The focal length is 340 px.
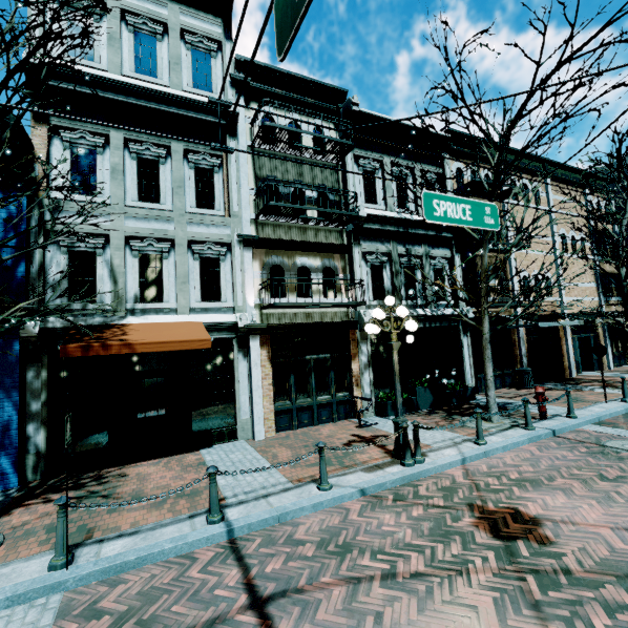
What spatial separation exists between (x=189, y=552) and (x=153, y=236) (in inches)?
306

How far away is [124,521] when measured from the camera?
561 centimetres

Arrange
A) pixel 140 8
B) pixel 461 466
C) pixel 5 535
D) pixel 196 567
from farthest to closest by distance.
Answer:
1. pixel 140 8
2. pixel 461 466
3. pixel 5 535
4. pixel 196 567

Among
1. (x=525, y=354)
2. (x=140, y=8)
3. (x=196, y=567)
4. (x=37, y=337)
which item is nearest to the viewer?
(x=196, y=567)

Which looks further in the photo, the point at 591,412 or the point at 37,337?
the point at 591,412

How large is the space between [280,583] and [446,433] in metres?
6.58

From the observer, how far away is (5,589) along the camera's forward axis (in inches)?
160

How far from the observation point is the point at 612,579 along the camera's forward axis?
3.81 meters

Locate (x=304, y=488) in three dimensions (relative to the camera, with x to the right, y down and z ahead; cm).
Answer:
(-19, 330, 635)

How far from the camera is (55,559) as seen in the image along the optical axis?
14.6 feet

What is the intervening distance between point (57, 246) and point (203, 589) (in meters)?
8.56

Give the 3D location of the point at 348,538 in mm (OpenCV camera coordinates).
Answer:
(497, 3281, 4929)

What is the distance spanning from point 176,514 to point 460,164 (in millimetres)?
17087

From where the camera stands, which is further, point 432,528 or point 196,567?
point 432,528

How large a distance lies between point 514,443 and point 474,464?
1.60 meters

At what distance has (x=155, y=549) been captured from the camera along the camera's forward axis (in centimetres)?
469

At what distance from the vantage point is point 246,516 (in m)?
5.46

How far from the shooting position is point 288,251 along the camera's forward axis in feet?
37.7

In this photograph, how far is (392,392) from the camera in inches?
494

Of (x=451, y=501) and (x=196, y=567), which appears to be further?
(x=451, y=501)

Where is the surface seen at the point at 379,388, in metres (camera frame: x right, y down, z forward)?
(2.40, 2.71, 12.33)

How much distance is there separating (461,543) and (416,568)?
875 millimetres

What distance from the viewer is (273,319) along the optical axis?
11.0 m
